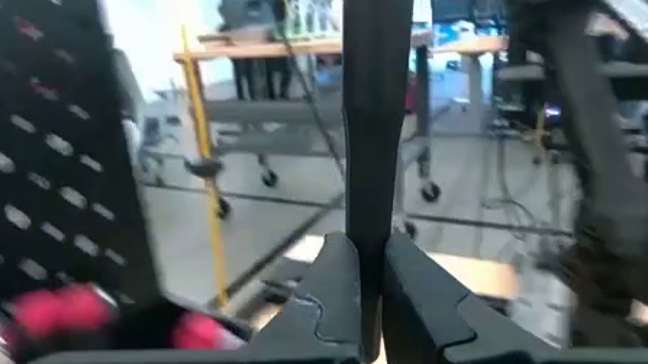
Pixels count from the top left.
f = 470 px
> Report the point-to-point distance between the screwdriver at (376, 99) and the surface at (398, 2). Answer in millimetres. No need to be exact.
17 millimetres
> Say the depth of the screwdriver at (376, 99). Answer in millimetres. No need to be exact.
85 millimetres
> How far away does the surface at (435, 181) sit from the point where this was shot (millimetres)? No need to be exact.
3095 millimetres
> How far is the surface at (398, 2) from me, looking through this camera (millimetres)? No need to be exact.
79 millimetres
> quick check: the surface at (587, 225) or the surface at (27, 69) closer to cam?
the surface at (27, 69)
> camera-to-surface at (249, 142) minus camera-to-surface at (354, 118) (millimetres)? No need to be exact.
2796 millimetres
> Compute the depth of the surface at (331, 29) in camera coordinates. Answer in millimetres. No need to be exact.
2299 millimetres
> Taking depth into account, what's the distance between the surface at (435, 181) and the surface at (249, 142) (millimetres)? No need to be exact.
1229 millimetres
